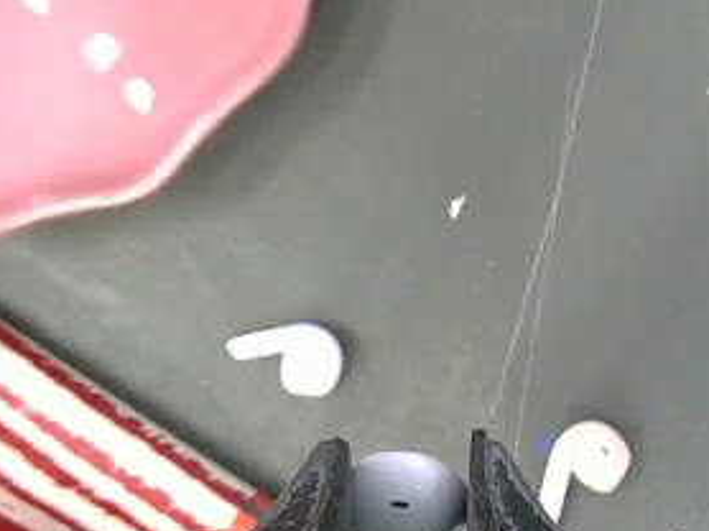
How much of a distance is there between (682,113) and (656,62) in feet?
0.048

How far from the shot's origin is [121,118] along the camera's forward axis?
274 millimetres

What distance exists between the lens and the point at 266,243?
27.3 cm

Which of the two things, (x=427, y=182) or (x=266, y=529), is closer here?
(x=266, y=529)

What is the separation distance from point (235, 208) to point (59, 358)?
66mm

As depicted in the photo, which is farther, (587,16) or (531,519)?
(587,16)

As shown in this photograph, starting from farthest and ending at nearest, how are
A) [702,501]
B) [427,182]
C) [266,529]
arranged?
[427,182] → [702,501] → [266,529]

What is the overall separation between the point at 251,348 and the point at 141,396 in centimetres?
3.6

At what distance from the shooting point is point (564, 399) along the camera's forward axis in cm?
25.2

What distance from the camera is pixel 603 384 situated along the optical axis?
250mm

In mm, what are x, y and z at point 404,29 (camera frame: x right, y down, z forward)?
(14, -62, 267)

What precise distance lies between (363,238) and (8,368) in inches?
3.95

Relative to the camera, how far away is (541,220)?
0.256 meters

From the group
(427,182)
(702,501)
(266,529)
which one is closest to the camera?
(266,529)

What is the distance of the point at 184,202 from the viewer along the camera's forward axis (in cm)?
27.9

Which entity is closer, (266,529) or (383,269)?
(266,529)

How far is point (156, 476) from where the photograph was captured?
0.260m

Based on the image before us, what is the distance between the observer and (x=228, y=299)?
27.5 centimetres

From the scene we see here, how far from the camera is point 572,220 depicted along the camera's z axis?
0.833 ft

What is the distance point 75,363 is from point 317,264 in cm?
7.5

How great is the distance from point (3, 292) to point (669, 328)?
184 mm

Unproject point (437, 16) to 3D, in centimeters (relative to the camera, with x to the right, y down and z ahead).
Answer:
(2.2, -6.5, 26.5)

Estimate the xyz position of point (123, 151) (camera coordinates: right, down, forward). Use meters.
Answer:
(-0.060, -0.030, 0.271)
